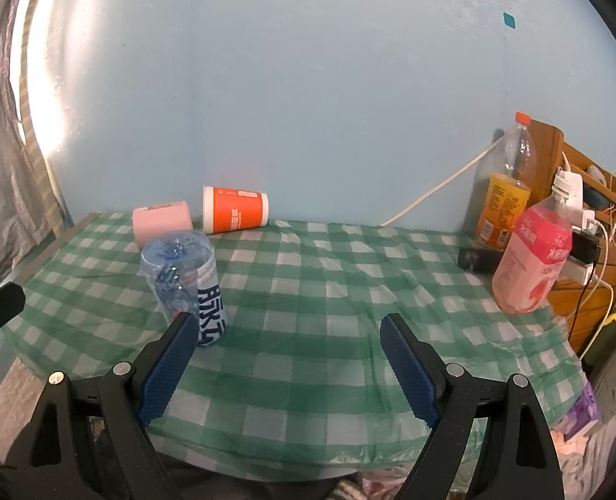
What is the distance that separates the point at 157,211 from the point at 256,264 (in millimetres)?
183

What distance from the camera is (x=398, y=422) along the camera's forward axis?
18.3 centimetres

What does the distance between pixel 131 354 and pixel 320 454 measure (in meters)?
0.219

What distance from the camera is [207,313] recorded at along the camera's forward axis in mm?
229

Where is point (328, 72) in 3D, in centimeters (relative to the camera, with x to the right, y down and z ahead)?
(3.8, -28.9, 34.8)

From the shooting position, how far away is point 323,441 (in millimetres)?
171

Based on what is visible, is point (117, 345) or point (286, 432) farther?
point (117, 345)

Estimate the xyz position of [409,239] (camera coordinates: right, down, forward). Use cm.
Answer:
(18.6, -1.9, 45.0)

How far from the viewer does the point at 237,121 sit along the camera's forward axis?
1.315 ft

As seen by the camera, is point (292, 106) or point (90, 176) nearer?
point (292, 106)

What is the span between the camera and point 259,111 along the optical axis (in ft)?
1.281

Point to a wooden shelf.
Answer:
[549, 151]

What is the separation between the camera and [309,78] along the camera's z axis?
14.00 inches

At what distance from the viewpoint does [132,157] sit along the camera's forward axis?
1.433ft

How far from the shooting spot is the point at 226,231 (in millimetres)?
446

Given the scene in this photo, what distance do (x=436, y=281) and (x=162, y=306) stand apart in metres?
0.359

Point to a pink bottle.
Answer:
(531, 257)

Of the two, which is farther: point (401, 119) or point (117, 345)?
point (401, 119)

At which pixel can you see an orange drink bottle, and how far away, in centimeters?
(506, 186), 33.5 centimeters

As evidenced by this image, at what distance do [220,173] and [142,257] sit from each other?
29.8 centimetres
